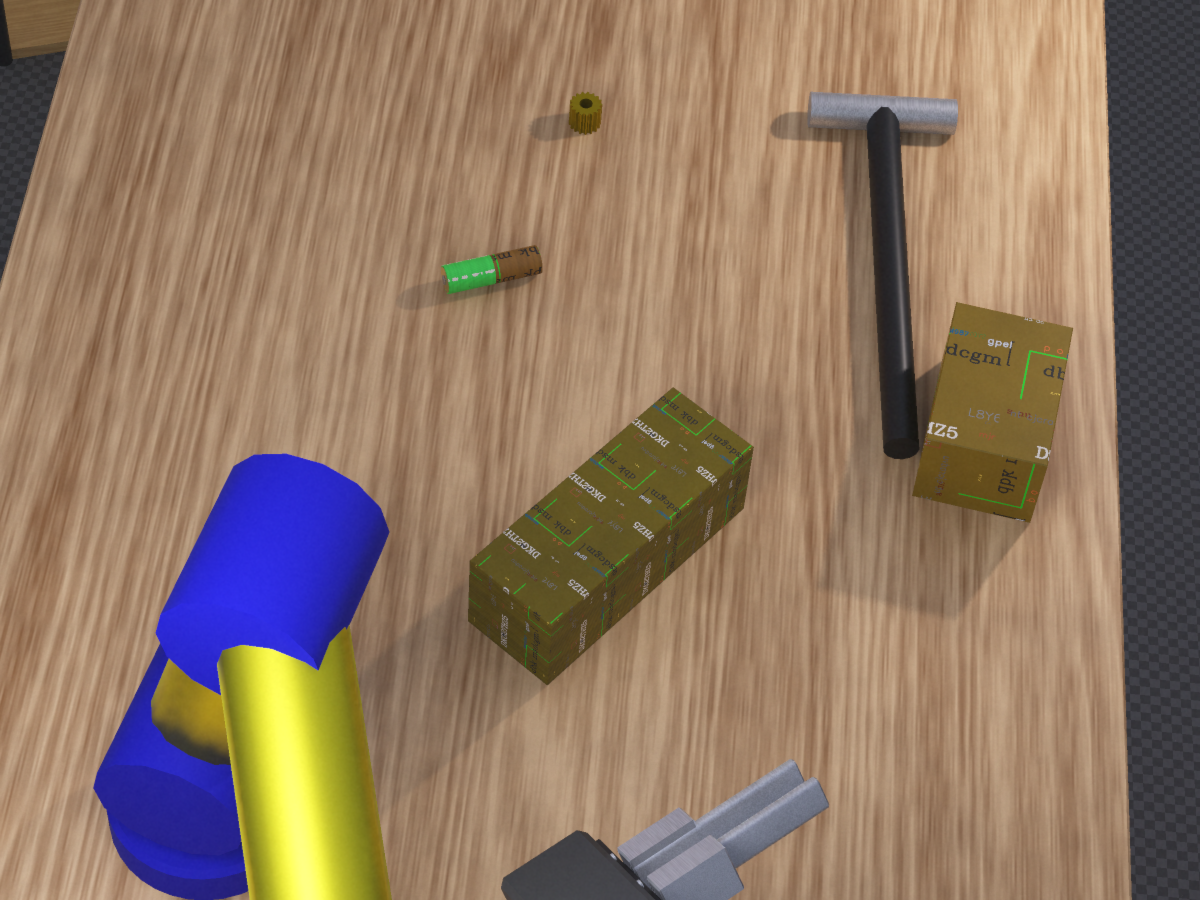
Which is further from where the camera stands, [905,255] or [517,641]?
[905,255]

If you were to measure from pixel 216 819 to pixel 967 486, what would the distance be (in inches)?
22.48

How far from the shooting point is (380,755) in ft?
5.761

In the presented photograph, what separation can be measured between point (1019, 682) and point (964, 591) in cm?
7.6

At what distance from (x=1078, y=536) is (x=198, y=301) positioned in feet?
2.083

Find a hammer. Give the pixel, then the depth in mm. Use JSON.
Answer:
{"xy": [889, 237], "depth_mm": 2004}

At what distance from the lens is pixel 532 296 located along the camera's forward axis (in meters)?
1.986

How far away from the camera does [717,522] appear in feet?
6.103

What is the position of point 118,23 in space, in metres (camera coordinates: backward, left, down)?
(-2.125, 0.368, -0.326)

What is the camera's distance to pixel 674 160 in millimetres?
2072

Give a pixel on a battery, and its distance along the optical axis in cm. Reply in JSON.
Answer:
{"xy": [491, 269], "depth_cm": 197.5}

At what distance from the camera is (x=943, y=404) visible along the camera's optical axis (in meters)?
1.864

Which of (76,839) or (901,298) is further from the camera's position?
(901,298)

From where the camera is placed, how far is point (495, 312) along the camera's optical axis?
6.482ft

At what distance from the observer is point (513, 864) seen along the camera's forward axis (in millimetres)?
1715

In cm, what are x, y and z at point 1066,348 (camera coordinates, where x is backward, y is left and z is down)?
(-189.9, -31.8, -6.9)

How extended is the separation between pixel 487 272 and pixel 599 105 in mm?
182

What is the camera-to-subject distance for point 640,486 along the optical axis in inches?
70.98

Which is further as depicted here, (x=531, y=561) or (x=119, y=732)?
(x=531, y=561)
